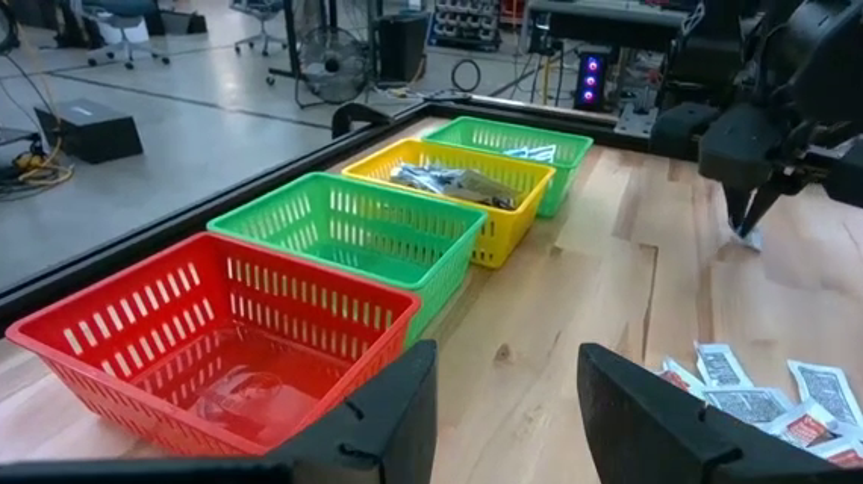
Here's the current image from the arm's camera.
How far must the end effector move forward until its tips are level with the yellow basket near <521, 174>? (in centimeters)
Answer: 39.1
How far in front of the end effector tip, along its axis, is the red basket near <223, 341>? (in centimeters)
Answer: 18.5
How far forward is the white packet near <721, 369>, measured from the fingertips along where the gripper points? (in centimeters)
Answer: 18.6
Please state the horizontal and vertical adjustment that aligns the gripper's axis with the white packet near <721, 369>. (in centimeters) Count left and down as positive.
Answer: (-15.7, 11.2)
Sideways adjustment for the yellow basket near <521, 174>? (in centimeters) Positive means left.
Answer: -4.1
side-to-side offset of the red basket near <223, 341> from fingertips
(in centimeters) Use signs: + is left.
Answer: 16.9
